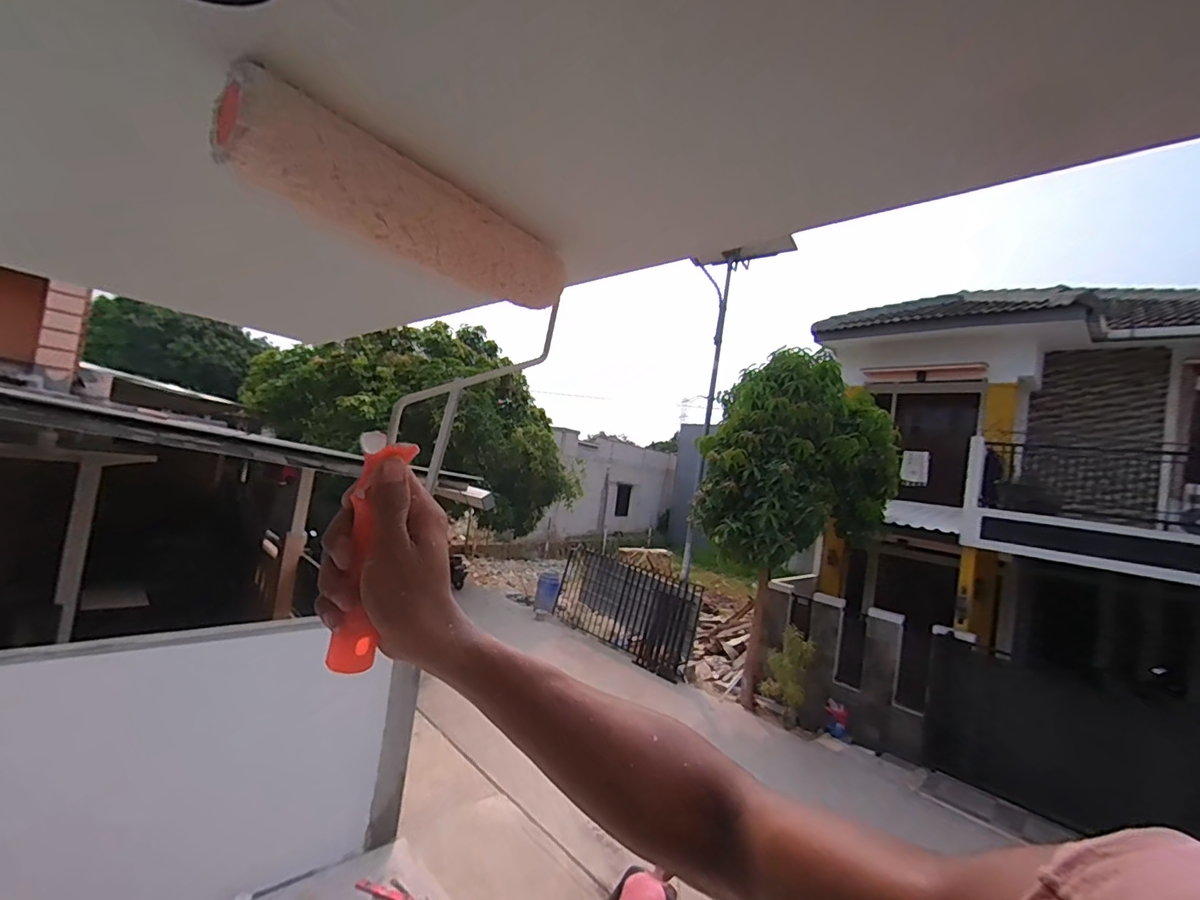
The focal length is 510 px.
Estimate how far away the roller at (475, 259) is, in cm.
32.9
